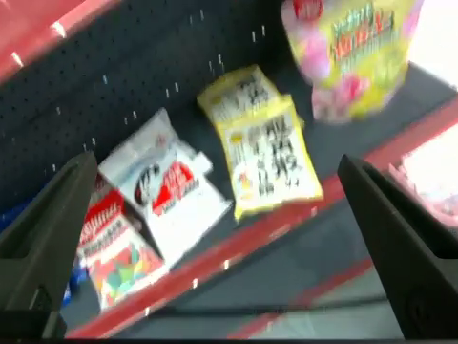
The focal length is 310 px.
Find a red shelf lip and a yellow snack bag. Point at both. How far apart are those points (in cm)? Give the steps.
Red shelf lip: at (222, 256), depth: about 48.6 cm
Yellow snack bag: at (274, 178), depth: about 46.5 cm
Gap across the image: about 14.2 cm
Depth gap = 48.6 - 46.5 = 2.1 cm
Distance = sqrt(gap across the image^2 + depth gap^2) = sqrt(14.2^2 + 2.1^2) = 14.4 cm
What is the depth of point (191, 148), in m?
0.579
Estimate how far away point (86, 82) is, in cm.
52.3
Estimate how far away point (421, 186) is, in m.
0.777
